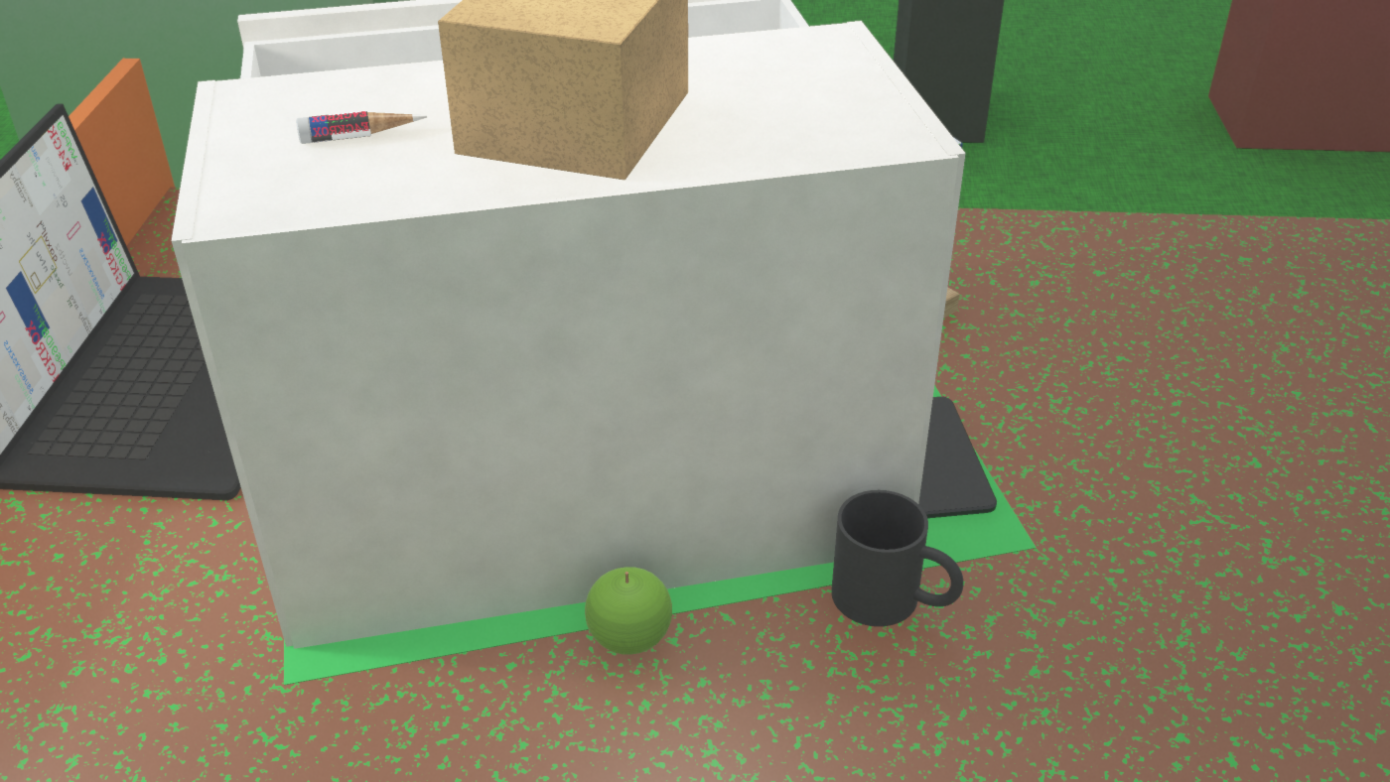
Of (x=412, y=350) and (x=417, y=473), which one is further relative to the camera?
(x=417, y=473)

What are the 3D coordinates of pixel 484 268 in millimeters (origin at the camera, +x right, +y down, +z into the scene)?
(-140, -82, 898)

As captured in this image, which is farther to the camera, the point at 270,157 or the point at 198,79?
the point at 198,79

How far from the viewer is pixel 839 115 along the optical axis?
97.6 cm

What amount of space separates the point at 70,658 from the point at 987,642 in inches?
28.57

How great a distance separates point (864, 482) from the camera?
3.597ft

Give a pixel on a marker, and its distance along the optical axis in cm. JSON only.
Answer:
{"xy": [348, 125], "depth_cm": 93.8}

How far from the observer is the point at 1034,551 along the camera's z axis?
1157 mm

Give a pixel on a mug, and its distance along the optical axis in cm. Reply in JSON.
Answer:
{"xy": [885, 574], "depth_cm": 105.2}

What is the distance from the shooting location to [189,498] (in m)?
1.21

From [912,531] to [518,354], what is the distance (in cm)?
36.2

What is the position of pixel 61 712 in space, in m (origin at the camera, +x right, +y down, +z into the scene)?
(-0.481, 0.244, 1.025)

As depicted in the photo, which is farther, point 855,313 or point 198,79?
point 198,79

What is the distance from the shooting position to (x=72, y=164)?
1368 mm

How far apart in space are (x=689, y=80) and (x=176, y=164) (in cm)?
166.5

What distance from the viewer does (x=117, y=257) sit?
143.9 cm

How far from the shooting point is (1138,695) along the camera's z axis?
103.4 cm

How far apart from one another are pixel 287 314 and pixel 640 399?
258 mm

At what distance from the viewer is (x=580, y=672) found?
105.4 cm
